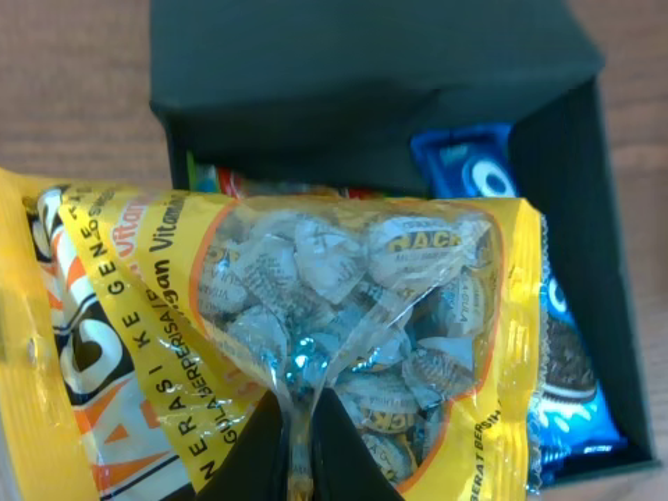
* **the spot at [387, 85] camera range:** 197 mm.
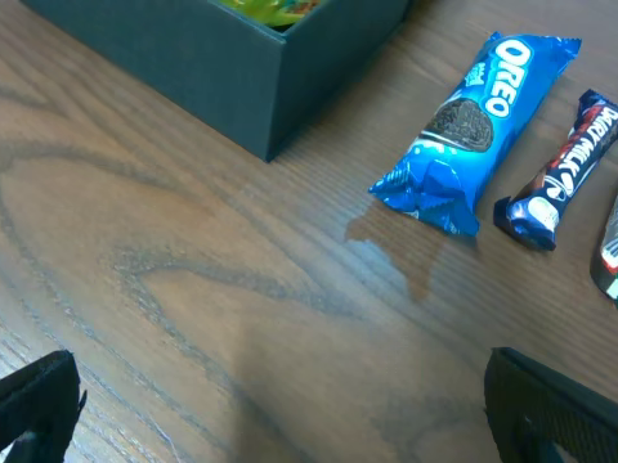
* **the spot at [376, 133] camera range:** 261 mm.
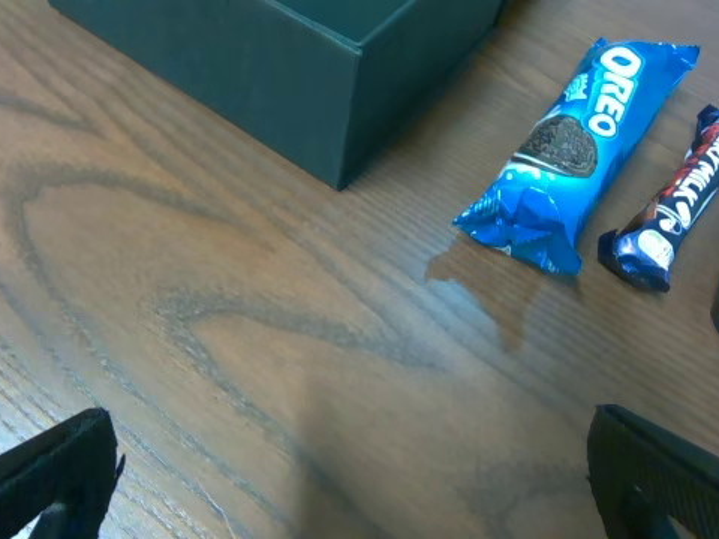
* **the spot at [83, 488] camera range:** 87 mm.
